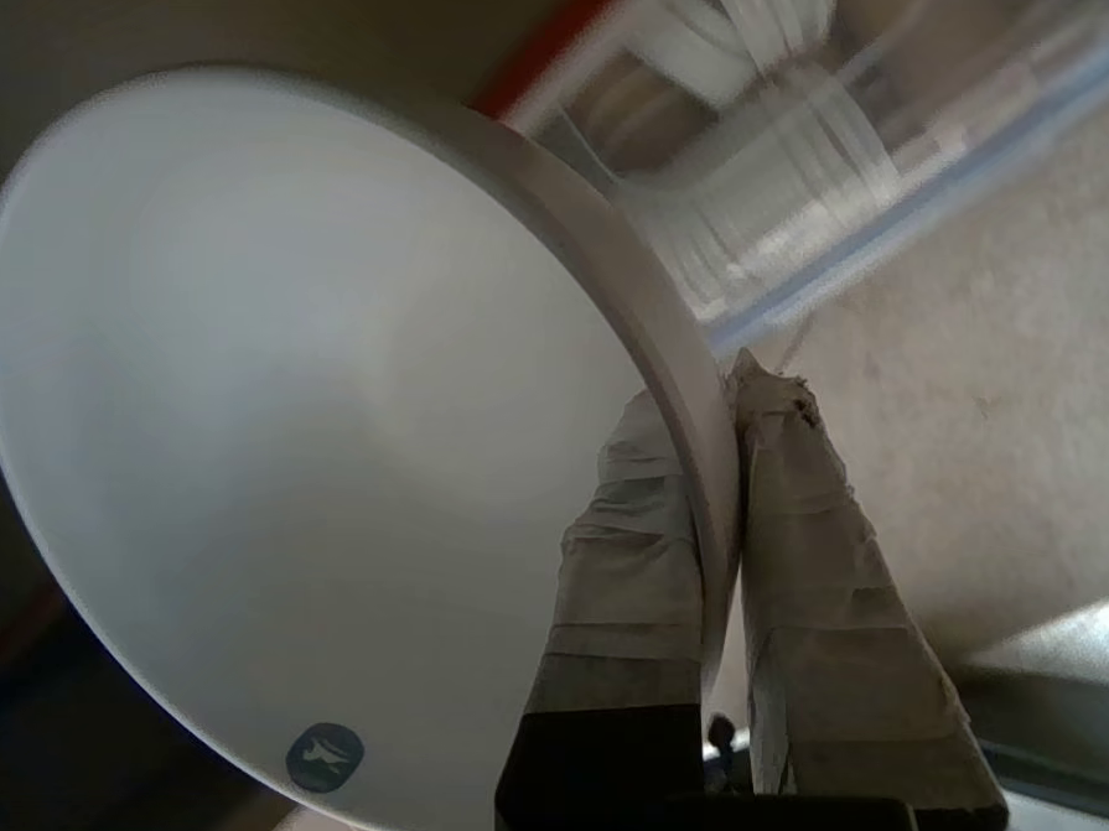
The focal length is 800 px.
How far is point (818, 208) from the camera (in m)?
0.346
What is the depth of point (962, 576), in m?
0.686
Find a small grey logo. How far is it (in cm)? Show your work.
Location: (327, 749)
Opposite edges: (301, 735), (346, 779)
Apparent size = √((346 − 301)² + (779 − 735)²) = 63 px
Actual size ≈ 1.0 cm
Distance = focal length × actual size / apparent size = 800 × 1.0 / 63 = 12.7 cm
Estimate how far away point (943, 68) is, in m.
0.312
